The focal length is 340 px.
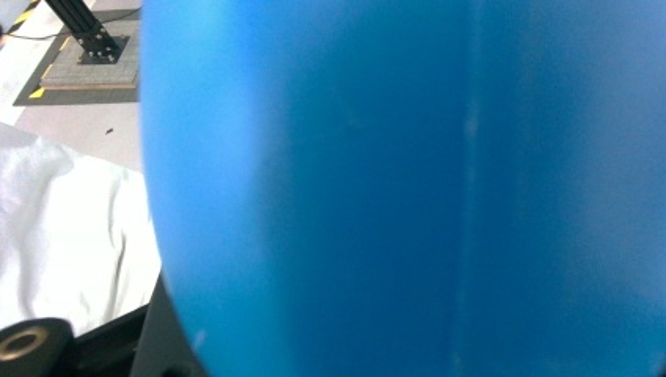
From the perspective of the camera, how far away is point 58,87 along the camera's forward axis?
4.306 ft

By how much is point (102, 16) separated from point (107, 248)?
1.556m

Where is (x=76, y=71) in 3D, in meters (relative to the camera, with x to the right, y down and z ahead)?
(-1.016, -0.462, 1.342)

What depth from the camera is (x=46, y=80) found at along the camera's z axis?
133.4cm

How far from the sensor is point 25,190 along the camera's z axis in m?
0.339

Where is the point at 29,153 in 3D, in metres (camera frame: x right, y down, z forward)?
(-0.317, -0.036, 0.354)

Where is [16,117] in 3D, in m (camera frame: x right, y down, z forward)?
(-1.171, -0.263, 1.257)

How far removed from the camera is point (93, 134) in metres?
1.195

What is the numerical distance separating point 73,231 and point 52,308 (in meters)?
0.076

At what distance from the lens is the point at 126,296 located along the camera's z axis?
351 mm

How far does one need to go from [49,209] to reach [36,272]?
7.0 cm

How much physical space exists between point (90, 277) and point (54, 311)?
0.039m

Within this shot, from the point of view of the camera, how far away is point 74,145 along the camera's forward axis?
117.1 cm

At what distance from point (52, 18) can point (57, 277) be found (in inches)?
72.57

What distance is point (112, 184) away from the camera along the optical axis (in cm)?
39.5

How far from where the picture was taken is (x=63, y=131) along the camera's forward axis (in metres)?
1.207

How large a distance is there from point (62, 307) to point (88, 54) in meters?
1.466

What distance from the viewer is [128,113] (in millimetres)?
1235
